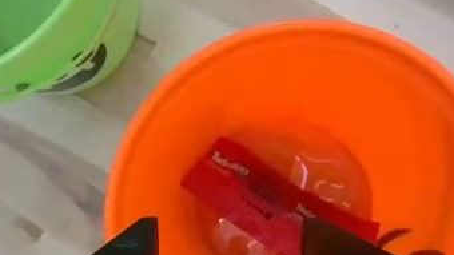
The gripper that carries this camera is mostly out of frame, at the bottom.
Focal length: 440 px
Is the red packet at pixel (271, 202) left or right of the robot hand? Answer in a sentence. From the hand's current position, the red packet at pixel (271, 202) is to the right.
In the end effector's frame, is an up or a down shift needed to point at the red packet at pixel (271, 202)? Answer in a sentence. In the gripper's frame, pointing straight at the red packet at pixel (271, 202) requires the gripper to move down.
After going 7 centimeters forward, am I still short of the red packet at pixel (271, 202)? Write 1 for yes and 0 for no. 1
